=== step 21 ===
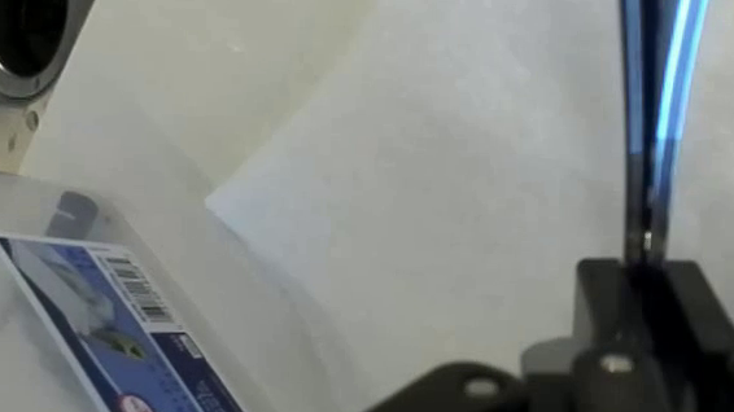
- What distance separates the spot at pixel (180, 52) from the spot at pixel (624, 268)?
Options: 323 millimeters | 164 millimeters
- 164 millimeters
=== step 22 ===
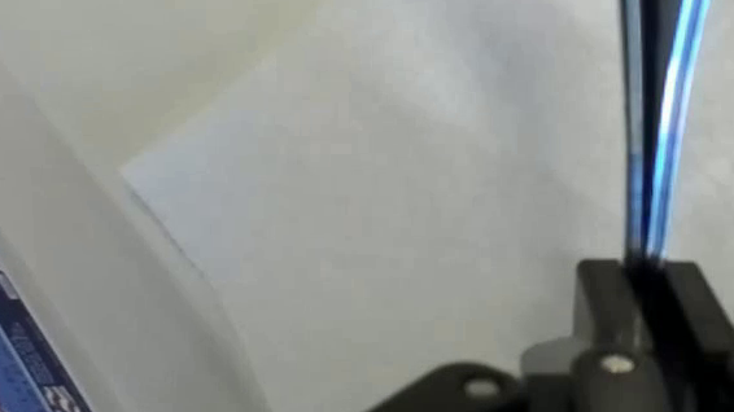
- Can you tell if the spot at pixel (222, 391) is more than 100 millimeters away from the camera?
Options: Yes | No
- Yes
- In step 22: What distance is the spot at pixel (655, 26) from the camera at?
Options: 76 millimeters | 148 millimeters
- 148 millimeters
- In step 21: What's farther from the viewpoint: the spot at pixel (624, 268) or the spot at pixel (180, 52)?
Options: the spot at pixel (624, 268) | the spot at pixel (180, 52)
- the spot at pixel (180, 52)
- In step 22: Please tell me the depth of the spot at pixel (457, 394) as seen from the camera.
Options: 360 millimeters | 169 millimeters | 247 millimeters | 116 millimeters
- 116 millimeters
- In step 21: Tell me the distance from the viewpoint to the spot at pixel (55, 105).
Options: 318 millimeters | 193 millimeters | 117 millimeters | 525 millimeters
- 318 millimeters
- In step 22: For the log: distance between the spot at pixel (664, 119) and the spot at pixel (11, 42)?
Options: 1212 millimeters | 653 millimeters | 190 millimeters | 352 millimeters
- 190 millimeters
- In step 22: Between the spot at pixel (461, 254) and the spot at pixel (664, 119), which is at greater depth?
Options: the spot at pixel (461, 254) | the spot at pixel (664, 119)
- the spot at pixel (461, 254)
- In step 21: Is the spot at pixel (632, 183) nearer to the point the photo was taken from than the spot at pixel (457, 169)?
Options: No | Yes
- Yes
